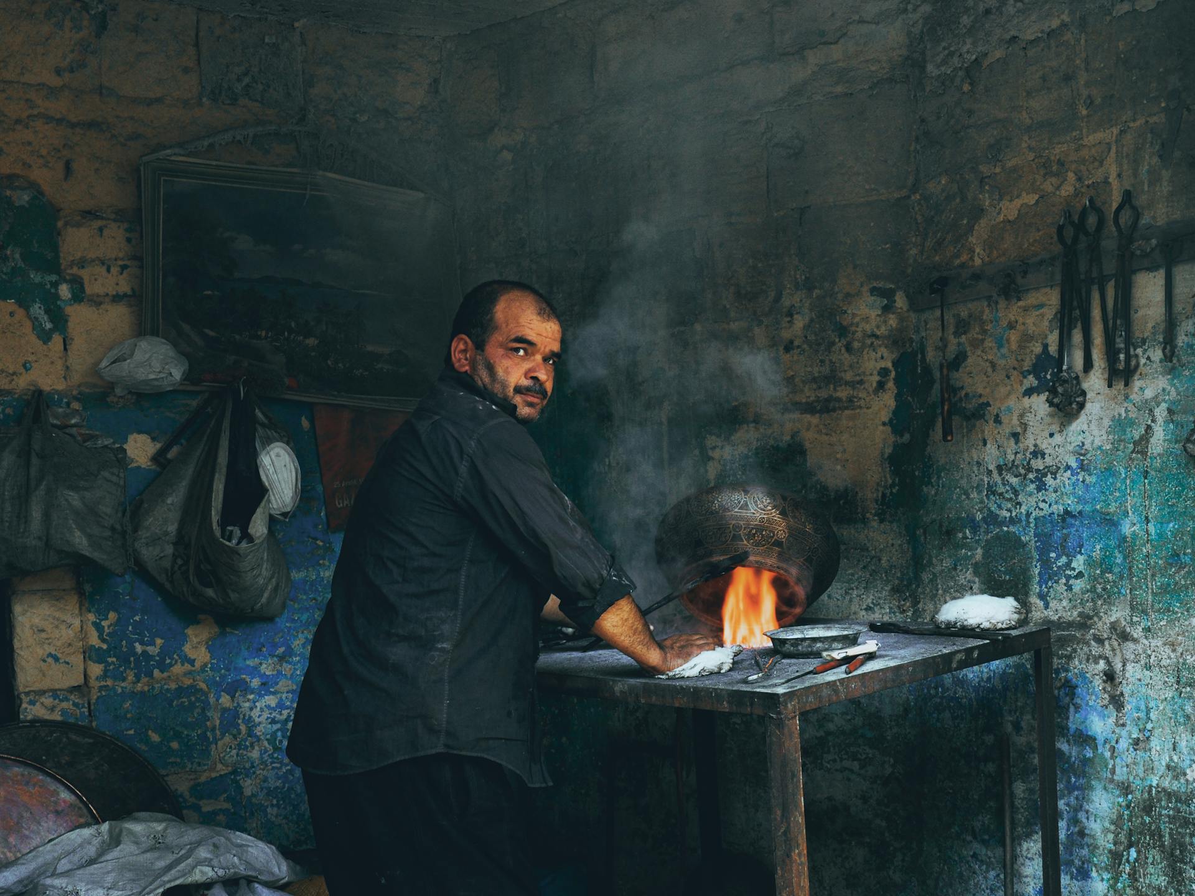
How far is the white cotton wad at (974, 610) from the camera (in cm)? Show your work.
Edge pixels: (936, 614), (1025, 614)
True size ≈ 26.7 cm
Size in the image = 1025 - 936 = 89 px
Focal length ≈ 1070 px
Distance from the camera = focal length · true size / size in the image = 1070 · 26.7 / 89 = 321.0 cm
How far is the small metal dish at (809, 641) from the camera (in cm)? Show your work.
Edge pixels: (765, 635), (866, 628)
True size ≈ 27.9 cm
Size in the image = √((866 - 765)² + (635 - 628)²) = 101 px
Distance from the camera = focal length · true size / size in the image = 1070 · 27.9 / 101 = 295.6 cm
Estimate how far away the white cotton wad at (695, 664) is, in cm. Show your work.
Edge pixels: (655, 676), (732, 665)
True size ≈ 20.0 cm
Size in the image = √((732 - 655)² + (676 - 665)²) = 78 px
Distance from the camera = focal length · true size / size in the image = 1070 · 20.0 / 78 = 274.4 cm
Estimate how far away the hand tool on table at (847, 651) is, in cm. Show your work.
Edge pixels: (822, 655), (878, 645)
True size ≈ 15.0 cm
Size in the image = √((878 - 822)² + (655 - 645)²) = 57 px
Distance from the camera = focal length · true size / size in the image = 1070 · 15.0 / 57 = 281.6 cm
